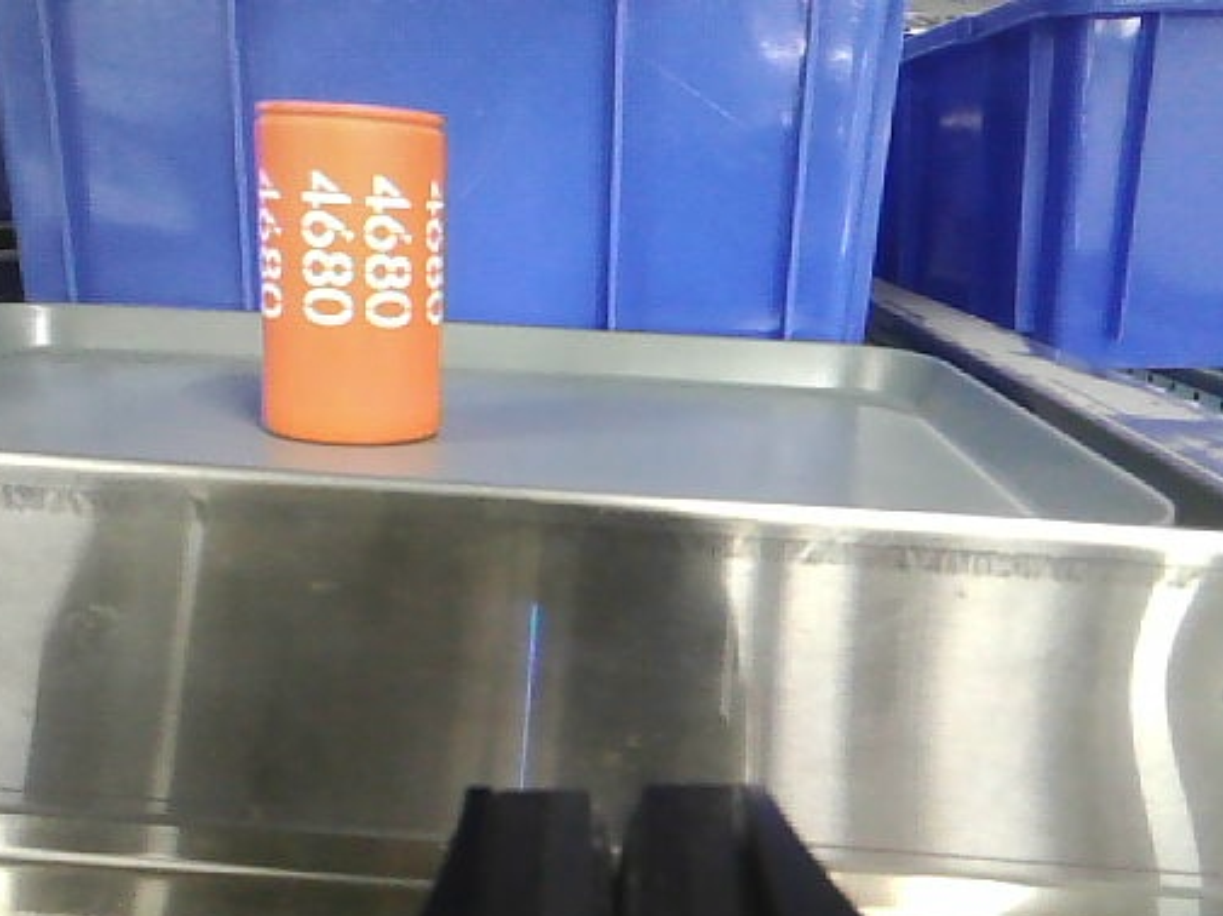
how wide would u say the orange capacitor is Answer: 4.6 cm
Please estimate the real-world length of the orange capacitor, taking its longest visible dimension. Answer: 8.1 cm
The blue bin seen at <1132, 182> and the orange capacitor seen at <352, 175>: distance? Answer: 41.8 cm
